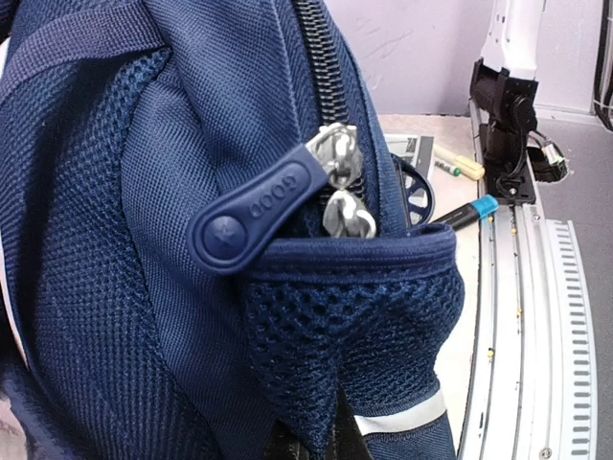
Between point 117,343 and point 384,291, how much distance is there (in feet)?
0.253

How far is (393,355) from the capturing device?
0.077 m

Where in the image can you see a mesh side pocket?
[354, 327]

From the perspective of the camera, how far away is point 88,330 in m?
0.084

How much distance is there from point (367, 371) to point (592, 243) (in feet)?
1.318

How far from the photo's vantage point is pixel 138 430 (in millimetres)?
88

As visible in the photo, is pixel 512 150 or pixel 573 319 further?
pixel 512 150

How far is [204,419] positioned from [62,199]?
81 millimetres

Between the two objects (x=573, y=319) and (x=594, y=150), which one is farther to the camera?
(x=594, y=150)

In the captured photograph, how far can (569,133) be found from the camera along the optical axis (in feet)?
1.495

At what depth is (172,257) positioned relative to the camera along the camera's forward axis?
0.265 feet

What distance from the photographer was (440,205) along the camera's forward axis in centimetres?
41.4

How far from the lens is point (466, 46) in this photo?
52.6 cm

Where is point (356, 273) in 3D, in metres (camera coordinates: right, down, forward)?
(0.009, 0.008, 0.062)

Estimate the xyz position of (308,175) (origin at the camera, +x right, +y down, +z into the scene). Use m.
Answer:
(0.000, -0.011, 0.066)

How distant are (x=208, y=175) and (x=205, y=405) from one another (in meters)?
0.069

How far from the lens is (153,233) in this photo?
3.21 inches

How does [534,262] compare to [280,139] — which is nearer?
[280,139]
